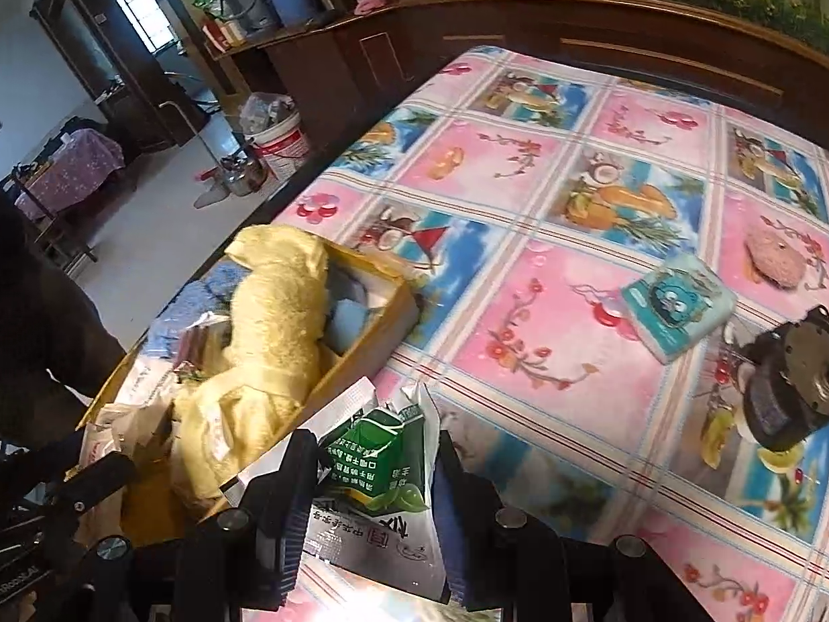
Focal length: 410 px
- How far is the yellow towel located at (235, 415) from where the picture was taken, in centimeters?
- 23.1 cm
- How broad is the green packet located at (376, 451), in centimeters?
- 2.7 cm
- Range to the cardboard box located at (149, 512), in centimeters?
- 22.6 cm
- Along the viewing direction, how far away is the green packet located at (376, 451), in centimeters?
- 10.8 cm
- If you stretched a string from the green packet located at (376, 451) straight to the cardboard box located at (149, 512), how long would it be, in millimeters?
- 207 mm
